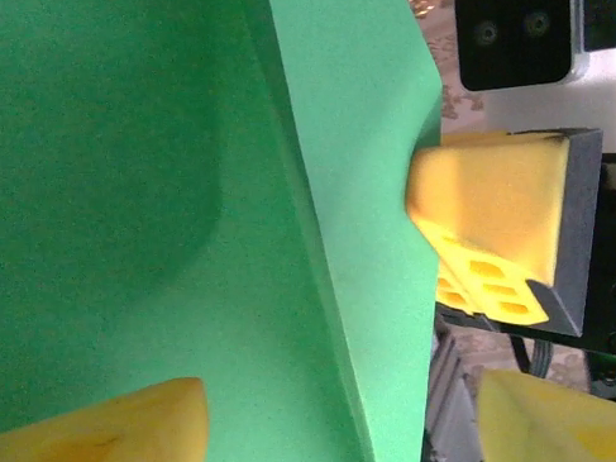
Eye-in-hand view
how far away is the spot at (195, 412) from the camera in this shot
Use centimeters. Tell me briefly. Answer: In this image, the depth of the spot at (195, 412) is roughly 9 centimeters.
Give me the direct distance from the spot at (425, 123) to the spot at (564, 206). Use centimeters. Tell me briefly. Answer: distance from the spot at (425, 123) to the spot at (564, 206) is roughly 4 centimeters
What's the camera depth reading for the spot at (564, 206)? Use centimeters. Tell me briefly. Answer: The distance from the camera to the spot at (564, 206) is 11 centimeters.
